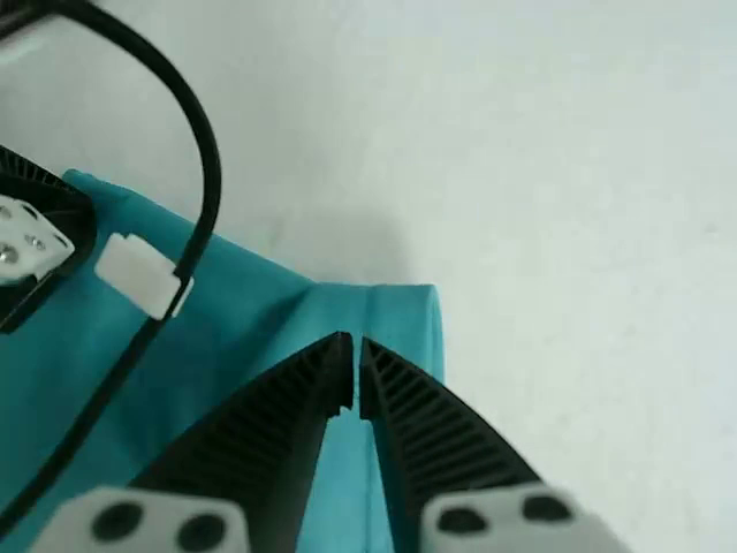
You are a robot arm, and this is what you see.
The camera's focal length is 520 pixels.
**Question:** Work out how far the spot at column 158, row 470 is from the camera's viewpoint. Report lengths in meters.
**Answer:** 0.086 m

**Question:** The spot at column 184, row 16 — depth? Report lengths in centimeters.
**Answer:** 20.9 cm

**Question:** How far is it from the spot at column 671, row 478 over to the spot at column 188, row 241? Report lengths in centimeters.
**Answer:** 20.6 cm

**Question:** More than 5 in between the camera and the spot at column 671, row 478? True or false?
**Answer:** True

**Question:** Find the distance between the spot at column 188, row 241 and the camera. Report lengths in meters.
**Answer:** 0.192 m

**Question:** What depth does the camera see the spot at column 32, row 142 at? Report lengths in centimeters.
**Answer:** 20.1 cm

